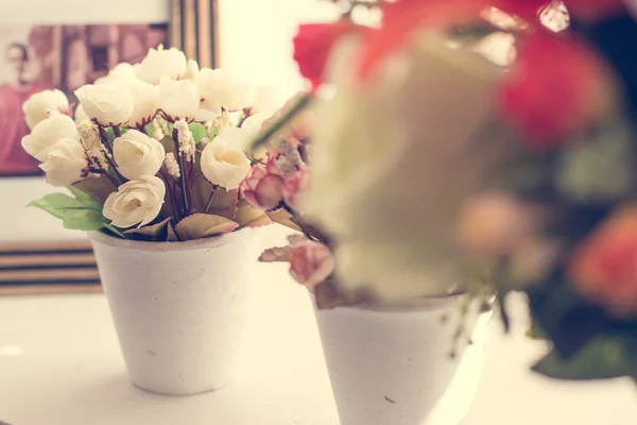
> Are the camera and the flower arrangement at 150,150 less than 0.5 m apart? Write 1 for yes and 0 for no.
0
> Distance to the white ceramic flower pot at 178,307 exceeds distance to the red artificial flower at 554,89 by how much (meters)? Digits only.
0.307
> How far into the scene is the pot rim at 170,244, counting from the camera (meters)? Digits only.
0.657
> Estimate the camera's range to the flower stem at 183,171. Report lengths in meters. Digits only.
0.653
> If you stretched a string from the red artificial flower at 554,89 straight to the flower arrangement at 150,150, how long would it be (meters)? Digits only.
0.311
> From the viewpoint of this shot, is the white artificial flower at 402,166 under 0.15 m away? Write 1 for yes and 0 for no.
0
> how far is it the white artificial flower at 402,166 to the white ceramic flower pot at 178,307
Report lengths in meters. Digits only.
0.329
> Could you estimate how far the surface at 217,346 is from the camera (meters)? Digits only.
0.694
